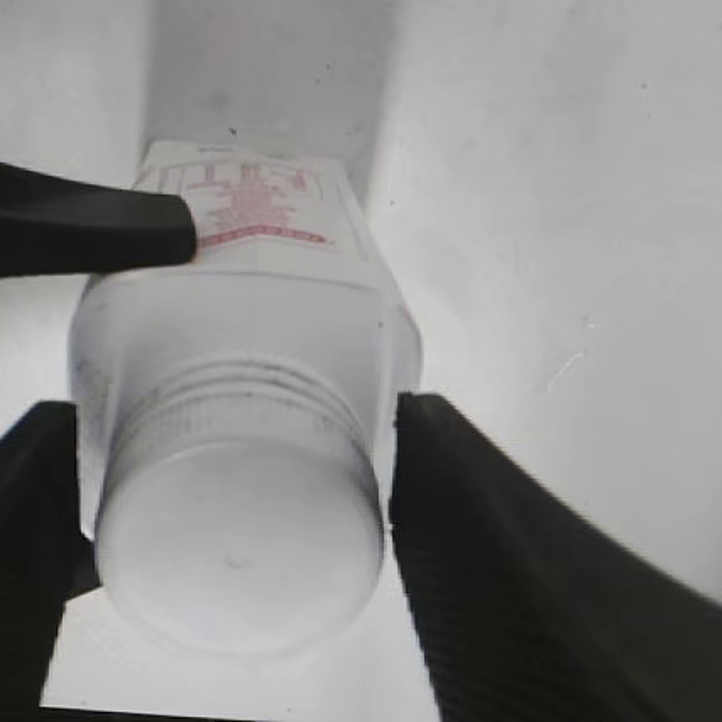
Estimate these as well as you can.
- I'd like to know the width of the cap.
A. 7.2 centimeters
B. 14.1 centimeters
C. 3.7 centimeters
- C
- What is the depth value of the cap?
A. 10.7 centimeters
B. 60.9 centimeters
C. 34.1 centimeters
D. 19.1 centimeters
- A
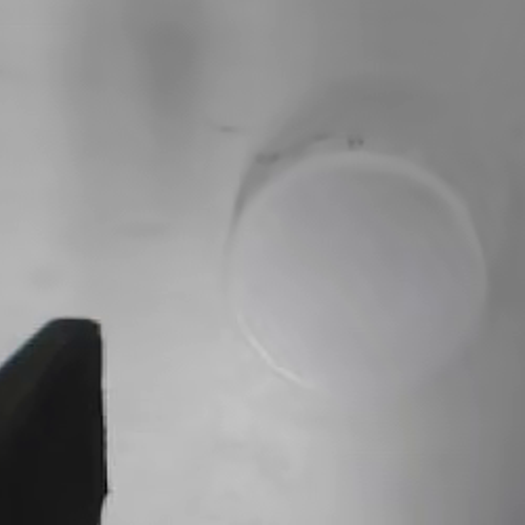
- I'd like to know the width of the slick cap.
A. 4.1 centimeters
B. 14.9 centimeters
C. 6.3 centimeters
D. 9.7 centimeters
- A
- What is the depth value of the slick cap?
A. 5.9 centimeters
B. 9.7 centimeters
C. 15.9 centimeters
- C
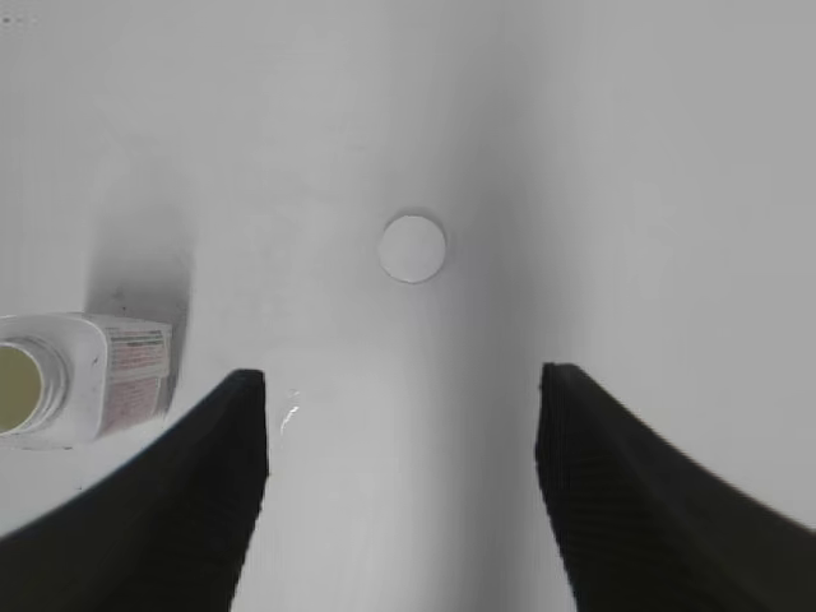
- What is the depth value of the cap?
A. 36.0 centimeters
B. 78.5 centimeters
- A
